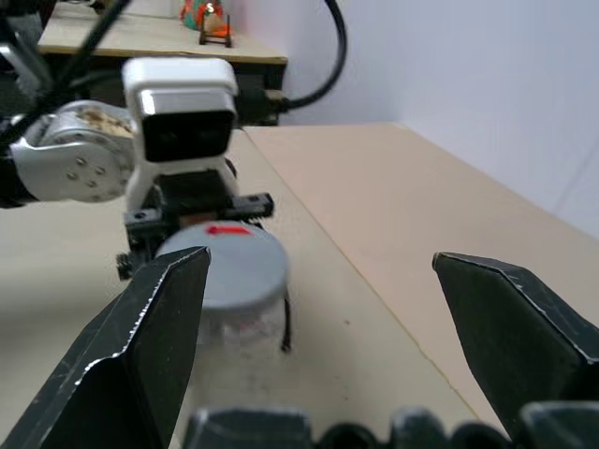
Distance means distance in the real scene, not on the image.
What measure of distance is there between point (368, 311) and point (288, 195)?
0.21 meters

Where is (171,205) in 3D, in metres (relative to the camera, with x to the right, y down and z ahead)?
(-0.055, -0.008, 0.168)

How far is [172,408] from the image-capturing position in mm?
72

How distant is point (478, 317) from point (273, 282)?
0.211 ft

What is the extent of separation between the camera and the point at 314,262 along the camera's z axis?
1.284 ft

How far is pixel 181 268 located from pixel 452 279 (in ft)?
0.21

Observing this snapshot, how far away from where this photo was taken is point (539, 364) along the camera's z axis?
64 millimetres

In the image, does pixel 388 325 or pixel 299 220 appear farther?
pixel 299 220

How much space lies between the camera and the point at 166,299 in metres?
0.07

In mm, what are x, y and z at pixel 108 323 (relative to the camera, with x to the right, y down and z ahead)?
(-32, 17, 63)

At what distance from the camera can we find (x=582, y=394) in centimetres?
5.8

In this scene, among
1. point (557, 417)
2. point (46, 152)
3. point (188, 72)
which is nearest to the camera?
point (557, 417)

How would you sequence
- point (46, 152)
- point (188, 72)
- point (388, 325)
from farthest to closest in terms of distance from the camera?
point (388, 325) > point (46, 152) > point (188, 72)

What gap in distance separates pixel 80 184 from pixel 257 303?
169mm

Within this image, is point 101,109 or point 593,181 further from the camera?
point 593,181

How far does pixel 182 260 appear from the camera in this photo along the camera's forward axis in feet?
0.27

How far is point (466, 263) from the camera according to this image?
86mm

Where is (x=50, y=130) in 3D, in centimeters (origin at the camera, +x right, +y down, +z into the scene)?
(-14.3, -5.4, 21.5)

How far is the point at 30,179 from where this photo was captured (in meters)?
0.22

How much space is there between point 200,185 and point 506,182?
0.61m

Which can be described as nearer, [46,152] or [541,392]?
[541,392]

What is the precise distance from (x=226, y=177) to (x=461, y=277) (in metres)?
0.14

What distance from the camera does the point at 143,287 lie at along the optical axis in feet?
0.23
